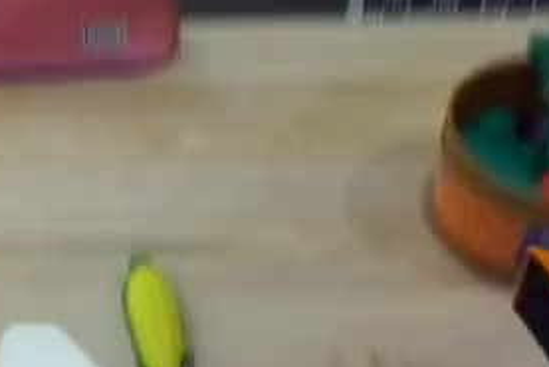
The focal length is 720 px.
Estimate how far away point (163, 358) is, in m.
0.430
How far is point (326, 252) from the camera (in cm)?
50.7
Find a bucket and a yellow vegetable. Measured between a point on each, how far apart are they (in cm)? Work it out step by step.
Bucket: at (492, 219), depth ≈ 43.7 cm
Yellow vegetable: at (151, 312), depth ≈ 44.2 cm
Gap in the image plane ≈ 21.4 cm
Depth gap = 44.2 − 43.7 = 0.5 cm
Total distance = √(gap in the image plane² + depth gap²) = √(21.4² + 0.5²) = 21.4 cm
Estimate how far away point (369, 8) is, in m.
1.697
